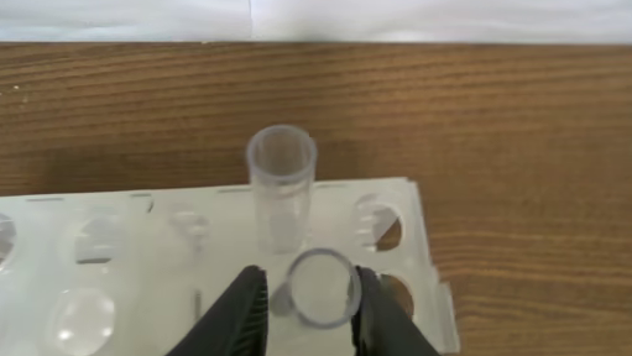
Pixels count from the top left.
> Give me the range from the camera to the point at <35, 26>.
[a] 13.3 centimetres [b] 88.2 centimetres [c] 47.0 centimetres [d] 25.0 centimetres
d
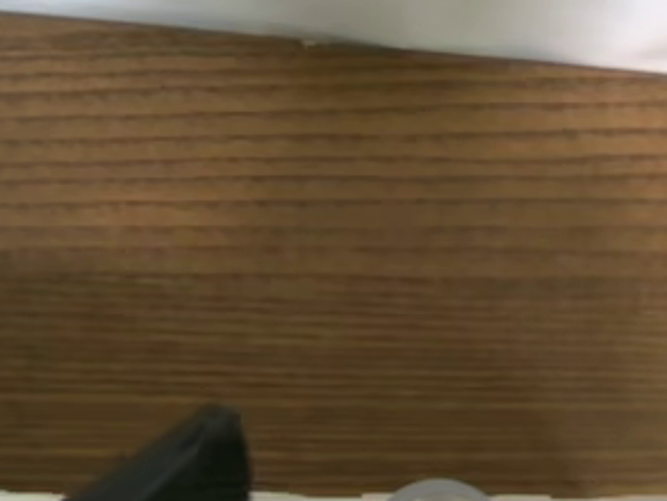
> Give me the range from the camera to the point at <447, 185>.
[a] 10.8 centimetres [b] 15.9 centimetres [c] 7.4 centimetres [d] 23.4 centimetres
d
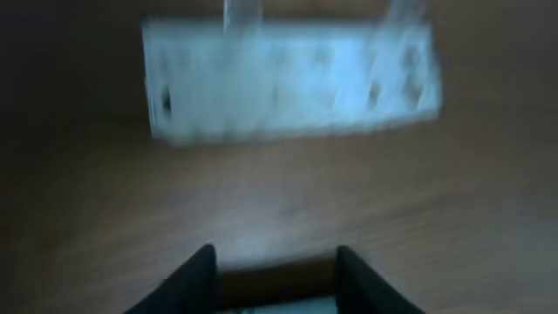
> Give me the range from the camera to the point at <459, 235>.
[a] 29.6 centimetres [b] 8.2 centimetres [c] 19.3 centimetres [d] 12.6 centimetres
a
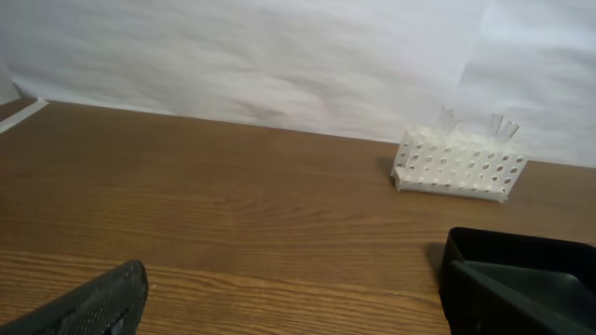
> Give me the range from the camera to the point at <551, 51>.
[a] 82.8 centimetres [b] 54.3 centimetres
b
